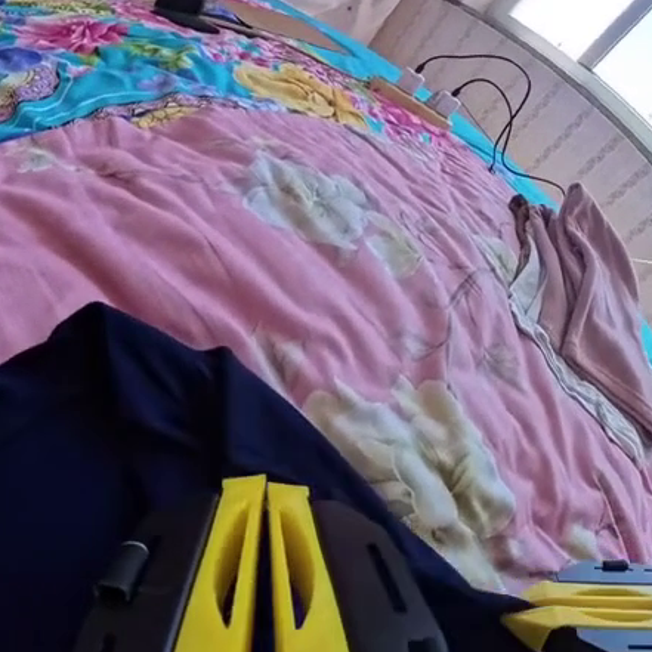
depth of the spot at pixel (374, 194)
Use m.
0.397 meters
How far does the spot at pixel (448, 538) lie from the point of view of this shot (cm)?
21.6 centimeters
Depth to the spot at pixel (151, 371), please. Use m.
0.166 meters
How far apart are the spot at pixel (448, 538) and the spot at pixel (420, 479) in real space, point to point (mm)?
39 millimeters
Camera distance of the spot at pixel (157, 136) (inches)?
13.2 inches
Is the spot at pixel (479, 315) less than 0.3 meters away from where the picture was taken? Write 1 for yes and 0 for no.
0
